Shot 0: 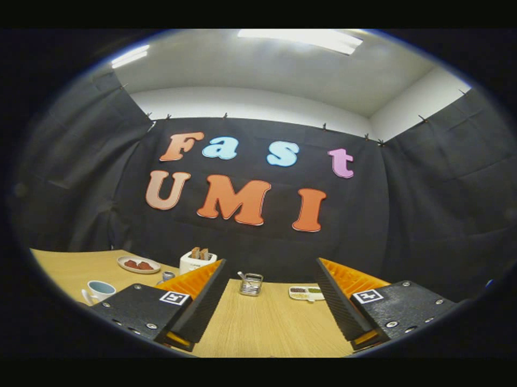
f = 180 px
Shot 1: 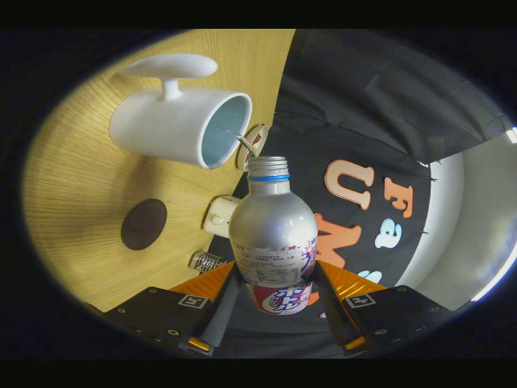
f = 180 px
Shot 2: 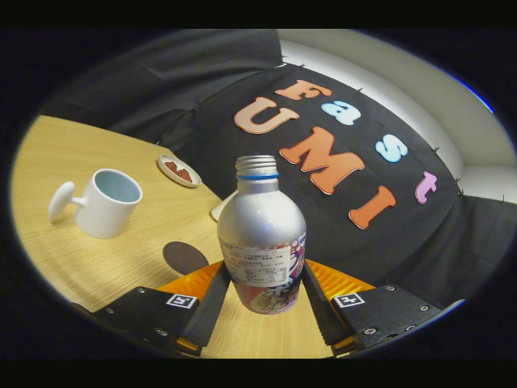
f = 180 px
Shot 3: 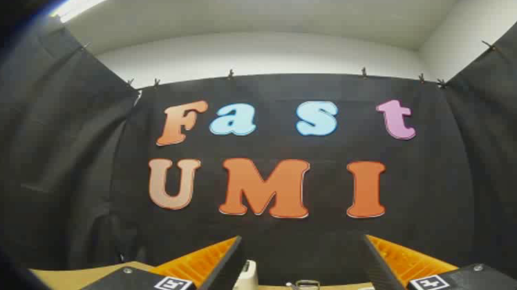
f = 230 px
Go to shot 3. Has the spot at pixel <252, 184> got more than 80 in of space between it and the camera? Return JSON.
{"result": false}

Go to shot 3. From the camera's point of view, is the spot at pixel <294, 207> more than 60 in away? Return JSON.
{"result": false}

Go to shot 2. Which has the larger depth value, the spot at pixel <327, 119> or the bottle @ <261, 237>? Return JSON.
{"result": "spot at pixel <327, 119>"}

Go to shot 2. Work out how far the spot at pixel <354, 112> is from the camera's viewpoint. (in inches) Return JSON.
{"result_in": 32.3}

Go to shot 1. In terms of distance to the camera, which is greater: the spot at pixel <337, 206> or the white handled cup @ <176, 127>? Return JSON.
{"result": "spot at pixel <337, 206>"}

